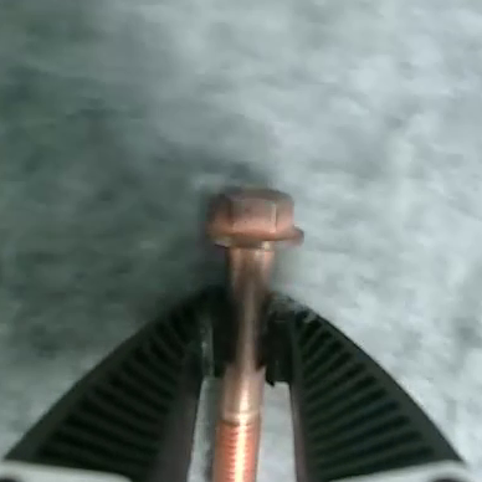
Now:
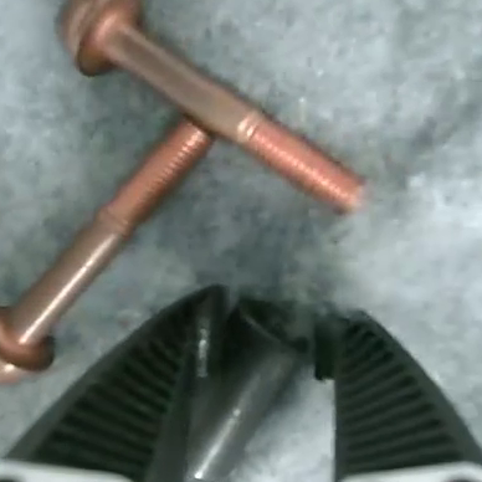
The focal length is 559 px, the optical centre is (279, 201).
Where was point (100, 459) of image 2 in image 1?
on the gripper
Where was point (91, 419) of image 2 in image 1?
on the gripper
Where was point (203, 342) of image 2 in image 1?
on the gripper
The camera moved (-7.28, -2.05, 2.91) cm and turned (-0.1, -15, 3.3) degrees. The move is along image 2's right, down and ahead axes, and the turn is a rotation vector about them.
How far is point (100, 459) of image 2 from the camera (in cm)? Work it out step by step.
Match in image 1: it moves with the camera, so can't triangulate
Depth ≈ 8.0 cm
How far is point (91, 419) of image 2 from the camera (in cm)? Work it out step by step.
Match in image 1: it moves with the camera, so can't triangulate
Depth ≈ 8.5 cm
